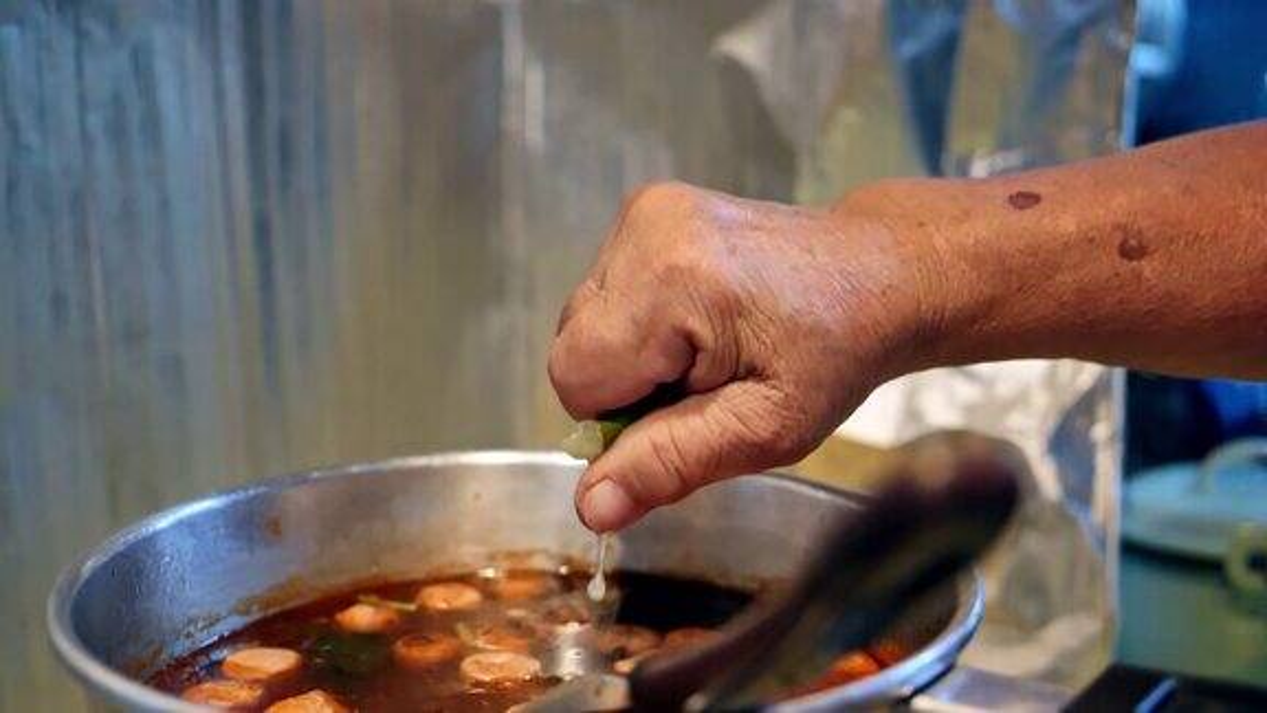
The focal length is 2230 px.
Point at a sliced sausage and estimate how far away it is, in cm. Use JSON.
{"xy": [260, 663], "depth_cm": 68.4}
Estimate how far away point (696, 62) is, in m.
0.989
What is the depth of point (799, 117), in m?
0.989
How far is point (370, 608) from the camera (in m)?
0.720
